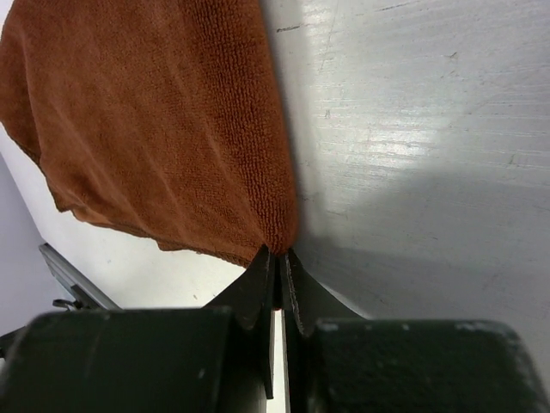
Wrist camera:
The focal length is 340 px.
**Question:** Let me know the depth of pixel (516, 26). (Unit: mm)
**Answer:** About 70 millimetres from the camera.

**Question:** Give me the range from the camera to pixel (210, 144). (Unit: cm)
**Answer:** The camera is 14.2 centimetres from pixel (210, 144).

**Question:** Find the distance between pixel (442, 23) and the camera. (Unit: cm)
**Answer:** About 7.8 centimetres from the camera.

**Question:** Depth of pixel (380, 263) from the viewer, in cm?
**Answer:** I'd say 11.8 centimetres.

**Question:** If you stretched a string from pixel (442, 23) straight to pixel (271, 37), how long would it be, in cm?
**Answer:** That's roughly 5.5 centimetres.

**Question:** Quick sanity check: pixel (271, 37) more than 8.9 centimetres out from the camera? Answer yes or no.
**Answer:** Yes

